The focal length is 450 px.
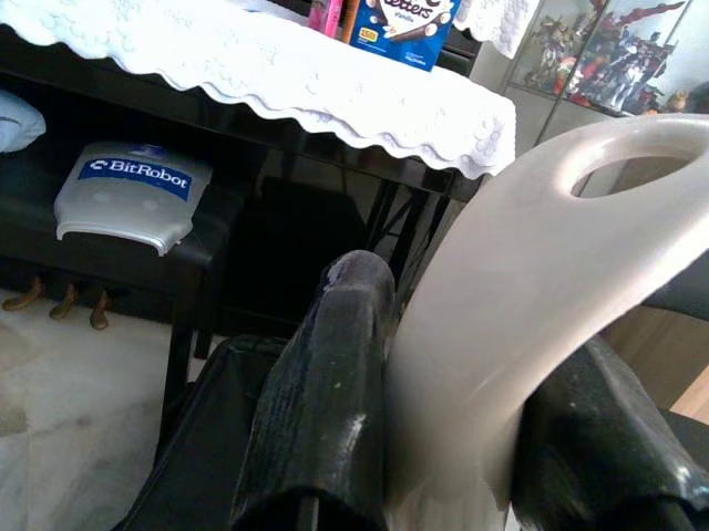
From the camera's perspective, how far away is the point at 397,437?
62 mm

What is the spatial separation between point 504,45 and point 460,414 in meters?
0.89

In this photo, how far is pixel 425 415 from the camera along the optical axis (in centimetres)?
6.2

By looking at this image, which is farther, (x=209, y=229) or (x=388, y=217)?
(x=388, y=217)

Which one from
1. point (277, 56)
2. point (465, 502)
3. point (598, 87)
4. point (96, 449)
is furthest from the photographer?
point (598, 87)

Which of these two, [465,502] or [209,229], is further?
[209,229]

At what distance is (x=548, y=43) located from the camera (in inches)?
39.60

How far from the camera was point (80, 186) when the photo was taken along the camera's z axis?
0.58 meters

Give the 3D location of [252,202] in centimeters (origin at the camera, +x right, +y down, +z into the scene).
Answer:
(-20.9, -11.4, 86.1)

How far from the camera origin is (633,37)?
38.37 inches

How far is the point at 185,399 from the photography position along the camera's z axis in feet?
2.25

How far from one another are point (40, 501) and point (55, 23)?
692 mm

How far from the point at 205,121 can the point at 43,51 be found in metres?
0.19

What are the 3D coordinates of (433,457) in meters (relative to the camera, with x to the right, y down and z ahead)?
(0.010, 0.026, 0.060)

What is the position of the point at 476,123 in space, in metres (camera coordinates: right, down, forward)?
(0.156, -0.185, 0.595)

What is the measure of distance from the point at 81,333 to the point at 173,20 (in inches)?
28.54

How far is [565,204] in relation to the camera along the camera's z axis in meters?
0.06

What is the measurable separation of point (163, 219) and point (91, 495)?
492 millimetres

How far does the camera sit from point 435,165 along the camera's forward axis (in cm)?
61.0

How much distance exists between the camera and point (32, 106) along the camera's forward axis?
0.64 m

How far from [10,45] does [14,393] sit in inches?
24.38

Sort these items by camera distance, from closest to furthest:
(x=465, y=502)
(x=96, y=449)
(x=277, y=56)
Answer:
(x=465, y=502) → (x=277, y=56) → (x=96, y=449)

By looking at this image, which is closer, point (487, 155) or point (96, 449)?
point (487, 155)
